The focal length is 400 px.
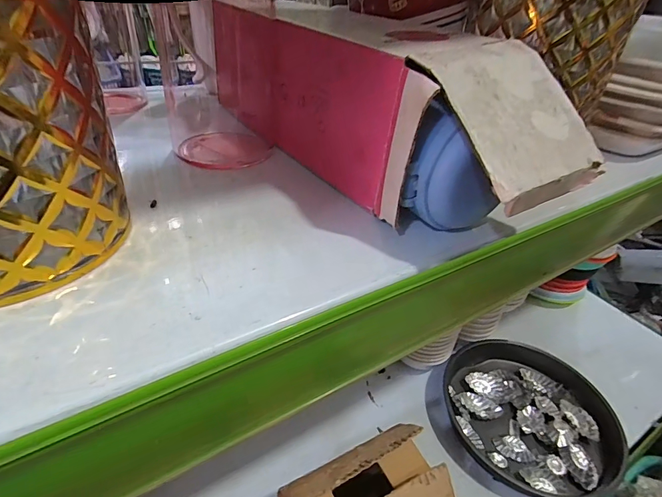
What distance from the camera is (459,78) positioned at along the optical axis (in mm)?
163

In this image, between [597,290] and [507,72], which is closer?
[507,72]

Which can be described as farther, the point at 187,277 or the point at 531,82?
the point at 531,82

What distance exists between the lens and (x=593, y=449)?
0.489m

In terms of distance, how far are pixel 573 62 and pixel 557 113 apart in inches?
3.35

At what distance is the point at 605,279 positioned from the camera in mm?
1827

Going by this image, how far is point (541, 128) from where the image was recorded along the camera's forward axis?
174 mm

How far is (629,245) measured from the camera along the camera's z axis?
1913mm

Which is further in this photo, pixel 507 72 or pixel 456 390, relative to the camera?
pixel 456 390

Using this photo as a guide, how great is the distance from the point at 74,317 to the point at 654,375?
2.490 ft

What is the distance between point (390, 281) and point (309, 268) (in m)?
0.035

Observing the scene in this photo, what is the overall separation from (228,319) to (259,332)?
0.012m

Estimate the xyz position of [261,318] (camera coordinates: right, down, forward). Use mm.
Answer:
(-25, 26, 142)

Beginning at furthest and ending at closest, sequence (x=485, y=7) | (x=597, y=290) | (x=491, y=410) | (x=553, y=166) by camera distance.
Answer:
1. (x=597, y=290)
2. (x=491, y=410)
3. (x=485, y=7)
4. (x=553, y=166)

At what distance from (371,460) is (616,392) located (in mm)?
469

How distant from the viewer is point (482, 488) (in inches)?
17.43

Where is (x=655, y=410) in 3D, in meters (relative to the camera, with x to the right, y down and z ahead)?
(0.445, 0.223, 0.546)

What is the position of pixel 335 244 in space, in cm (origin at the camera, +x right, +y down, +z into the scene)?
(0.2, -0.1, 18.5)

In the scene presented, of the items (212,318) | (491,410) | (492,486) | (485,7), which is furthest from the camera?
(491,410)

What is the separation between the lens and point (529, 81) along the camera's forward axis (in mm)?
181

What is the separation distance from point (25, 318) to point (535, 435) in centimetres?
56.1

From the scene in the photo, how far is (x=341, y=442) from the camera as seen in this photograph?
0.470 meters

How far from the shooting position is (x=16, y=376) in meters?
0.114
